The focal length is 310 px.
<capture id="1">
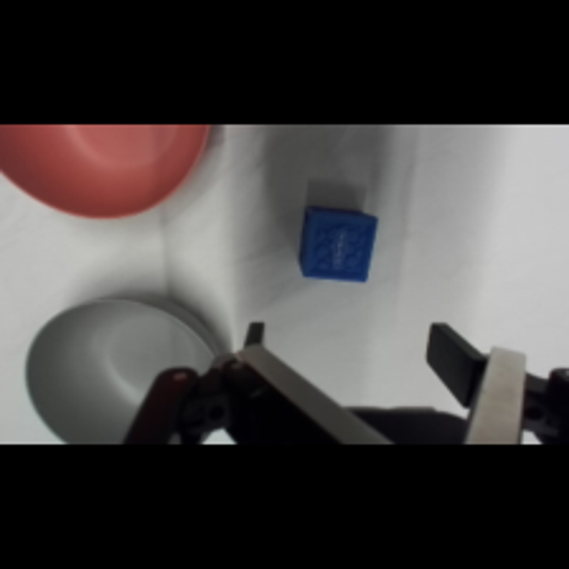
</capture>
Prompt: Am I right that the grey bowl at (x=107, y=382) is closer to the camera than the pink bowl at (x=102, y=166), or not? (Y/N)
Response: N.

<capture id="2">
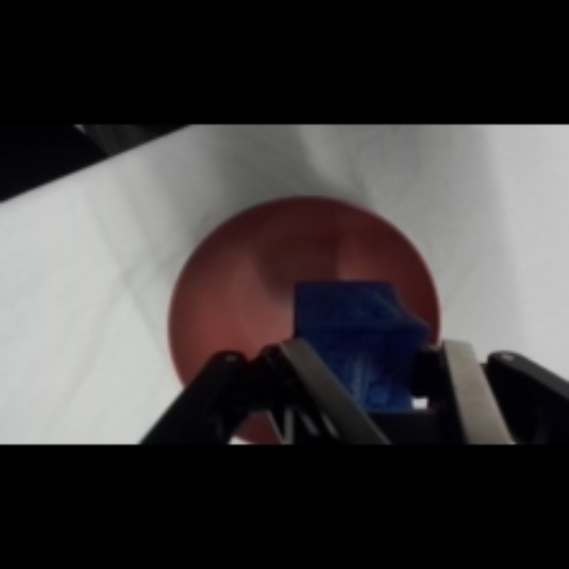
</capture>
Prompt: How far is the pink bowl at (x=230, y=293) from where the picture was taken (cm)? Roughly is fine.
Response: 23 cm.

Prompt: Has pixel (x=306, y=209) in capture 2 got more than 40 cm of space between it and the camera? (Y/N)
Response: N.

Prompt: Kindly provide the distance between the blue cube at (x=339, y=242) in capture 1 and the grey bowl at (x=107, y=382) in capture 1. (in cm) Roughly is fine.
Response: 28 cm.

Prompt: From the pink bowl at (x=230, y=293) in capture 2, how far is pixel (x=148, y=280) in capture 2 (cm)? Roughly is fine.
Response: 7 cm.

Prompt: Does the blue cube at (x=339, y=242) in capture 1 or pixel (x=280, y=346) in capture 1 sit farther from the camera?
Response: Pixel (x=280, y=346) in capture 1.

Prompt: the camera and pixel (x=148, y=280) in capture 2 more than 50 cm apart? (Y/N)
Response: N.

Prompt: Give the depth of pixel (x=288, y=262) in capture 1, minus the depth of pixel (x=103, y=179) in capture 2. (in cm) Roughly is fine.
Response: 7 cm.

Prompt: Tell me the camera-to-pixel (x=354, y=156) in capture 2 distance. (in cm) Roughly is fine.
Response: 23 cm.

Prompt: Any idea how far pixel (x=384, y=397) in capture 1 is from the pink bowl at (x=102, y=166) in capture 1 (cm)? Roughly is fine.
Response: 36 cm.

